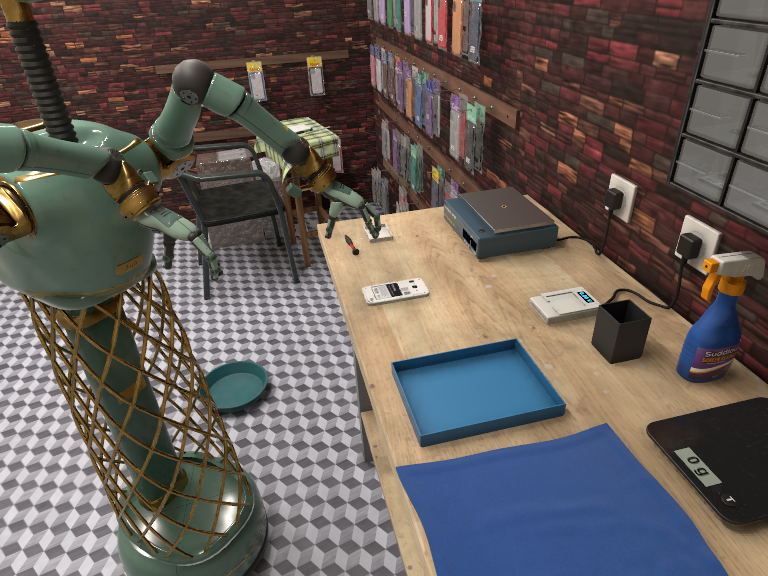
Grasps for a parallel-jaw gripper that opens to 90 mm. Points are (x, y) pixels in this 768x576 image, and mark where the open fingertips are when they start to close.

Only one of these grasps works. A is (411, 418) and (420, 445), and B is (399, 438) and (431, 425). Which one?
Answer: B

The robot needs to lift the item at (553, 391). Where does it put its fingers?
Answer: [[489, 416], [503, 438]]

